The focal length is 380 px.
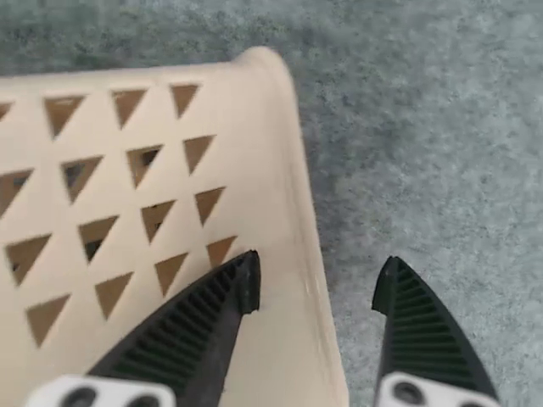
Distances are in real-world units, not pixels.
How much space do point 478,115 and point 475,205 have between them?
0.05m

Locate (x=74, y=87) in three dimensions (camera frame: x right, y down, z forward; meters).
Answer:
(-0.061, -0.035, 0.122)

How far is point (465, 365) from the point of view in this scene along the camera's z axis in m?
0.08

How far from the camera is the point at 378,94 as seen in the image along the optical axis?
0.19m

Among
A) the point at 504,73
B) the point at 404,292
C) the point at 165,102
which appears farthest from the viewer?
the point at 504,73

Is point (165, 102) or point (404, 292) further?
point (165, 102)

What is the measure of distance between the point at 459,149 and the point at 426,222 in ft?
0.14

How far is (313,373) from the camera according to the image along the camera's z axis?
159 mm

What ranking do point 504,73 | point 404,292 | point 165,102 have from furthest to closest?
point 504,73 > point 165,102 > point 404,292

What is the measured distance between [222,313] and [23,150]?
7.6 cm

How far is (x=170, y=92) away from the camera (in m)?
0.15

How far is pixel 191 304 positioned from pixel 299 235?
0.195 feet

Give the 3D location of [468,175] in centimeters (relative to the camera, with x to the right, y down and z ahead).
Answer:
(10.7, -1.3, 20.7)

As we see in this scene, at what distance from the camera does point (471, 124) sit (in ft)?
0.66

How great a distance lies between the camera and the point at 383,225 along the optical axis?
0.20m

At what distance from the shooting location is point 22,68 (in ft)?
0.54

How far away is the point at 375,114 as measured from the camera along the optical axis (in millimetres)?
193

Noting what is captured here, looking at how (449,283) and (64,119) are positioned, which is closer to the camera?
(64,119)

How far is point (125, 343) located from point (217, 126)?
8.0cm

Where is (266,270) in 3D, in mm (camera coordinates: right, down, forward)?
(-1, 28, 149)

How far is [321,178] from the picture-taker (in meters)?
0.20

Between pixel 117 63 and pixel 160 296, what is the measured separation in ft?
0.34

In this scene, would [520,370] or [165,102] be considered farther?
[520,370]
